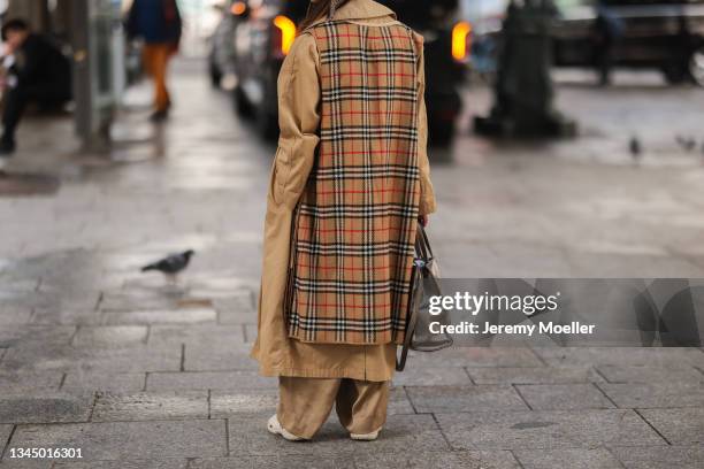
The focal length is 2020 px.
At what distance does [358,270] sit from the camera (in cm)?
691

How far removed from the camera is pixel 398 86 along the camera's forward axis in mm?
6926

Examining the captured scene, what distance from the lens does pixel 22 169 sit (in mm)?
17961

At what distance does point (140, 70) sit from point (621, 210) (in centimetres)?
2512

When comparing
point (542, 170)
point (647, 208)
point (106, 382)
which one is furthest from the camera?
point (542, 170)

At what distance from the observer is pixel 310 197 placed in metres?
6.96

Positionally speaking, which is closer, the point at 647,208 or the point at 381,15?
the point at 381,15

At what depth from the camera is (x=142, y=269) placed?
36.4ft

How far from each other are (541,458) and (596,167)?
12.5 meters

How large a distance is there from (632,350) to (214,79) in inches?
1055

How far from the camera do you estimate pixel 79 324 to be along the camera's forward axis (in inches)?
386

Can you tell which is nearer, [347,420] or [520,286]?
[347,420]

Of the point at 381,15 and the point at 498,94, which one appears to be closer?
the point at 381,15

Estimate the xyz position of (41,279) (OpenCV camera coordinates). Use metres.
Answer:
(-1.73, 0.25, 11.26)

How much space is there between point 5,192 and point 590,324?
708 centimetres

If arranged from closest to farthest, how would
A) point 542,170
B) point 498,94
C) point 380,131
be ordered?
1. point 380,131
2. point 542,170
3. point 498,94

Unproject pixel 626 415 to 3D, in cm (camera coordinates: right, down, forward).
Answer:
(106, 70, 781)

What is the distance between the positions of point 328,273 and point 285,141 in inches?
18.8

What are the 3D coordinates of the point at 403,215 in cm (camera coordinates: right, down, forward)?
(18, -7, 707)

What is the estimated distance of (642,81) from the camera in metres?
39.1

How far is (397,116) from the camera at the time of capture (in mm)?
6974

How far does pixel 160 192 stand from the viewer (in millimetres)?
16174

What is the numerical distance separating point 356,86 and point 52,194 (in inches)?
363
